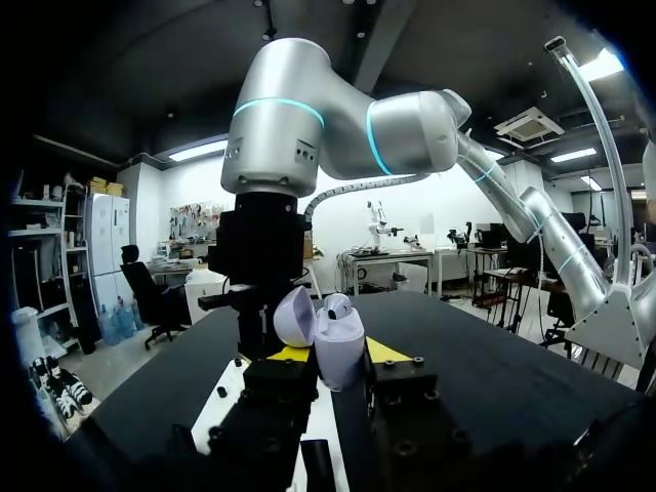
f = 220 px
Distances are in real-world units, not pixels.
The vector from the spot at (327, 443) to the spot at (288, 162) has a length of 22 centimetres.
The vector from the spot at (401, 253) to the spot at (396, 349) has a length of 215 centimetres.
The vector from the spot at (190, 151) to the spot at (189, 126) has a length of 51 centimetres.
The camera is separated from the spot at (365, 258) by 227 centimetres.
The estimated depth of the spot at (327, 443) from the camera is 12 centimetres.
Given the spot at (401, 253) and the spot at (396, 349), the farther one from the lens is the spot at (401, 253).
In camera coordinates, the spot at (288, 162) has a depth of 16 centimetres.
